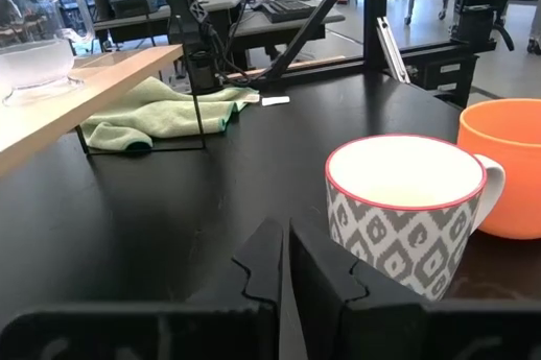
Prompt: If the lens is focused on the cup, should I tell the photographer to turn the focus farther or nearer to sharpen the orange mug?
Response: Farther

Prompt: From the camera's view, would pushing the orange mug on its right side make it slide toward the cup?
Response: Yes

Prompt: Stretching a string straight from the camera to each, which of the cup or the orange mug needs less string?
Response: The cup

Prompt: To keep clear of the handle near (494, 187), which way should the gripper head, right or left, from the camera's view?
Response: Left

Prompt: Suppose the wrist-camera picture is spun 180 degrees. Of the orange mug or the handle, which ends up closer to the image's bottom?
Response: The orange mug

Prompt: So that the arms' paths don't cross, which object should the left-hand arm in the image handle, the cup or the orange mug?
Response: The cup

